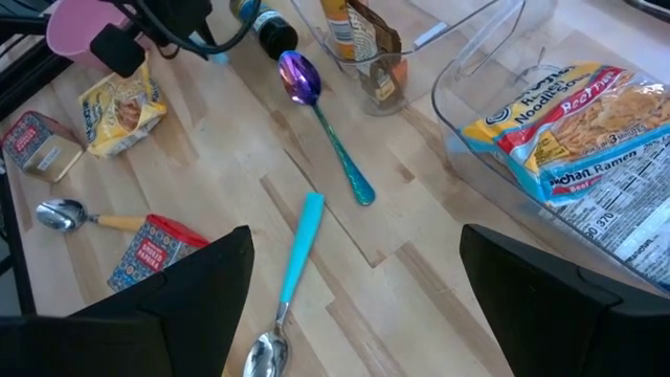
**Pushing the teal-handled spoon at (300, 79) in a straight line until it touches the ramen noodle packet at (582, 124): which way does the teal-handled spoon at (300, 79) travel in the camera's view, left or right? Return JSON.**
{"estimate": "right"}

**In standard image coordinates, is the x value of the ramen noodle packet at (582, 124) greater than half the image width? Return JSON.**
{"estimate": "yes"}

